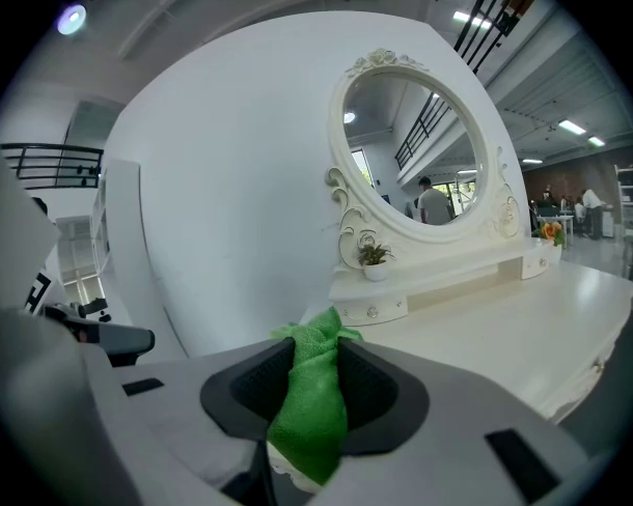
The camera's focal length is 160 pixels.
<question>Compared with point (210, 247), is point (421, 338) closer to the camera? Answer yes or no.</question>
<answer>yes</answer>
<question>how much behind point (323, 242) is point (196, 264)
Give it in m.</question>
<answer>0.138 m more distance.</answer>
<question>Which of the two, point (450, 353) or point (254, 257), is further from the camera?</question>
<answer>Point (254, 257).</answer>
<question>What's the camera's distance to point (200, 143) in m?</question>
<answer>That's 0.545 m.</answer>
